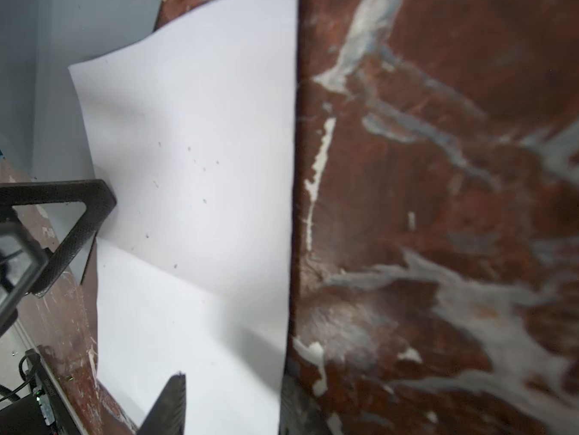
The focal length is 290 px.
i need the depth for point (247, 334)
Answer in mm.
around 101 mm
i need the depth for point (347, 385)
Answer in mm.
around 85 mm
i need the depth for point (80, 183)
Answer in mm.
around 130 mm
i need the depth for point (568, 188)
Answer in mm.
around 56 mm
